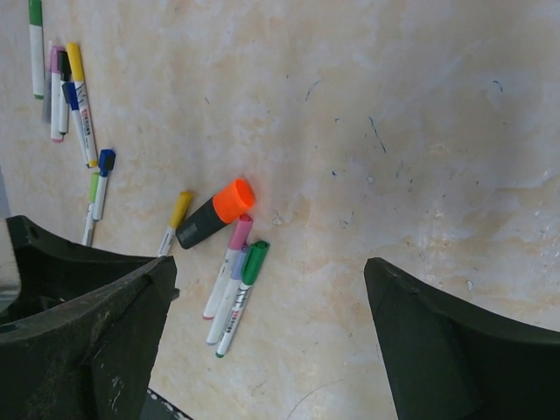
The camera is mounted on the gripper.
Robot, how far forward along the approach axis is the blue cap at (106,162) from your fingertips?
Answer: Looks like 8.4 in.
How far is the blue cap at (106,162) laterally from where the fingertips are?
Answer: It comes to 7.6 in left.
